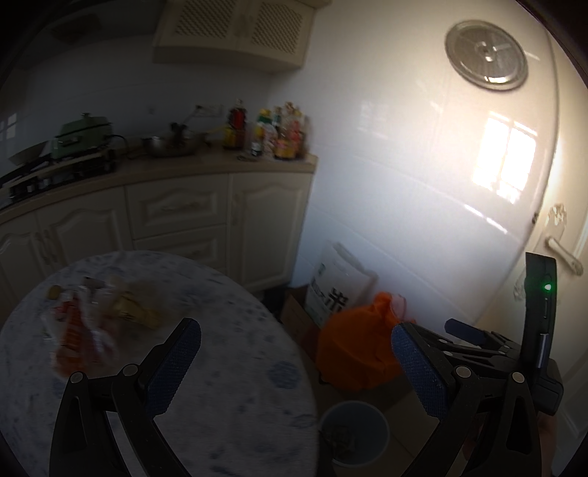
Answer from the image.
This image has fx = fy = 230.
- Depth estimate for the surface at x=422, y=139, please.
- 598 mm
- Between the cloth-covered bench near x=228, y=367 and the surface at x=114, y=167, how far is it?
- 882 mm
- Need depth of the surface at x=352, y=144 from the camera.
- 831 mm
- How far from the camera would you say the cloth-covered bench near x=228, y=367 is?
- 244 mm
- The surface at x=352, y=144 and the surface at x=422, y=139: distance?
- 305 mm
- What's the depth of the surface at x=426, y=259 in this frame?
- 689 mm
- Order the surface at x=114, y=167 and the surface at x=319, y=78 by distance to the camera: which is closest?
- The surface at x=114, y=167
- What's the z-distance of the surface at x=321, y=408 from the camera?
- 826 mm
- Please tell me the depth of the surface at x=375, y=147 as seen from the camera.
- 751 mm
